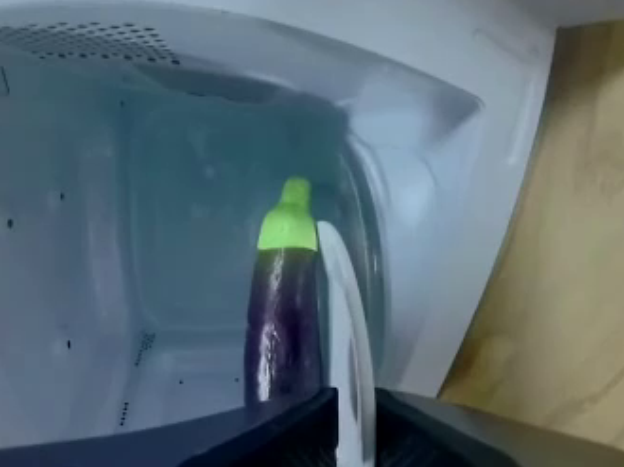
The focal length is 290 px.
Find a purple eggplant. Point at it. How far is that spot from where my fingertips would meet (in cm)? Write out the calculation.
Where the fingertips would meet: at (328, 376), depth ≈ 10.7 cm
Purple eggplant: at (284, 301), depth ≈ 12.7 cm
Forward = object depth - fingertip depth = 12.7 - 10.7 = 2.0 cm
Right of the fingertips ≈ -2.1 cm
Down from the fingertips ≈ -2.6 cm
Total distance = √(forward² + right² + down²) = √(2.0² + (-2.1)² + (-2.6)²) = 3.9 cm
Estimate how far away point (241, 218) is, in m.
0.295
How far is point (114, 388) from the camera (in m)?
0.211
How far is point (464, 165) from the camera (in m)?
0.091
